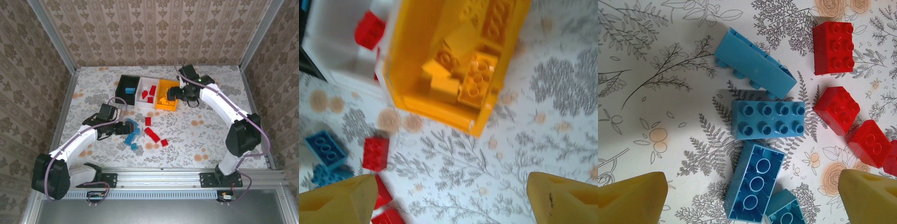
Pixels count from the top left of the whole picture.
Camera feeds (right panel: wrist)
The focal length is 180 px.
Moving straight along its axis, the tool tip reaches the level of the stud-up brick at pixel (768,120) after 6.5 centimeters.
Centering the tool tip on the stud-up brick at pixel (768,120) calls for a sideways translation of 1.4 centimeters to the right.
